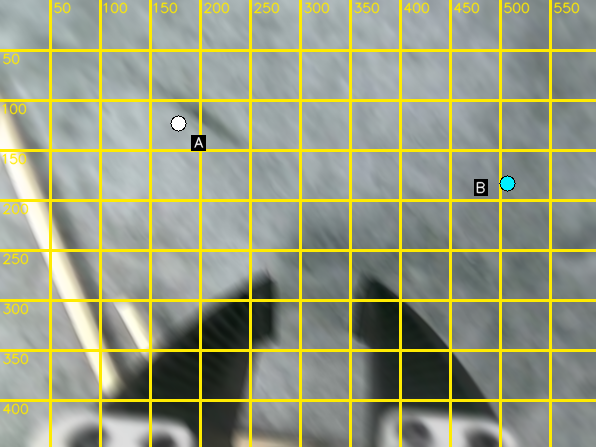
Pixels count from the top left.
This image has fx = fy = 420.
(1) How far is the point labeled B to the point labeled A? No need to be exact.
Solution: 10 centimeters
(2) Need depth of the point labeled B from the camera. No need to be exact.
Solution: 13 centimeters
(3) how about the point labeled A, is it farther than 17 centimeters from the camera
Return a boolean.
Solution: False
